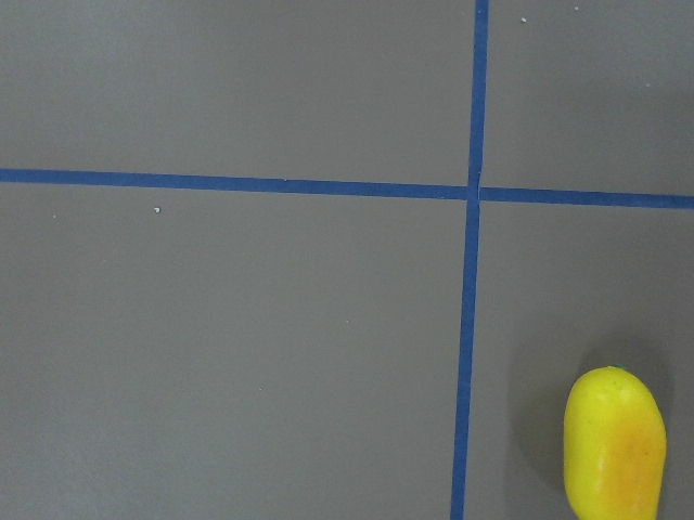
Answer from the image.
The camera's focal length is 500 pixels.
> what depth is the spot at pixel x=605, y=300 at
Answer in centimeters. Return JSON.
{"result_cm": 37.5}
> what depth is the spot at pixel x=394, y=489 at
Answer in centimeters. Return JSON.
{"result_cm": 37.5}
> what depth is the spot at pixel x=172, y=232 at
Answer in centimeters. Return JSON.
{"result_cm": 36.9}
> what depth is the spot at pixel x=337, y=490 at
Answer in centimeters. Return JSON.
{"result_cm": 37.5}
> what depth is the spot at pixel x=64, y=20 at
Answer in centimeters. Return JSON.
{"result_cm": 36.5}
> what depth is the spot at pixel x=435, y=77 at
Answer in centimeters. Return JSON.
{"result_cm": 36.9}
